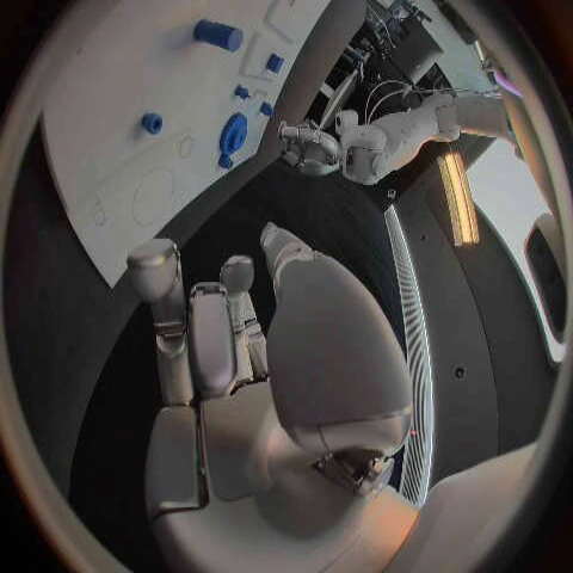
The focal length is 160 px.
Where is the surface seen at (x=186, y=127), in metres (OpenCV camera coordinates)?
(-0.107, -0.143, 0.126)

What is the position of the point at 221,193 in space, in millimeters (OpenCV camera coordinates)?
(-145, -177, 343)

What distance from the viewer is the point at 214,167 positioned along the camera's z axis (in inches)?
9.27

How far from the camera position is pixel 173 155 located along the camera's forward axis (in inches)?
5.35

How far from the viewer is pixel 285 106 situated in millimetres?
333

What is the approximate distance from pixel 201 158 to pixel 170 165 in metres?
0.062

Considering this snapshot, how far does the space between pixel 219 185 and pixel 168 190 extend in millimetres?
166

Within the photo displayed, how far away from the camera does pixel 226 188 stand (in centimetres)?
34.9

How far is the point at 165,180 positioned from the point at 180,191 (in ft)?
0.143

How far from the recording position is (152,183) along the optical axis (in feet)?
0.418

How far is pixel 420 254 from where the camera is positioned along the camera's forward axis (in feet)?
5.094

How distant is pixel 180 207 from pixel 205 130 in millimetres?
101

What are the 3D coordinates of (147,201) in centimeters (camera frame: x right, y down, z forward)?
(-15.4, -7.8, 13.4)

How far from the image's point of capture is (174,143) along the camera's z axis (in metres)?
0.126

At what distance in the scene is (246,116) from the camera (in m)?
0.218

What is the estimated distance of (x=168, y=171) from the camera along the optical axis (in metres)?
0.143
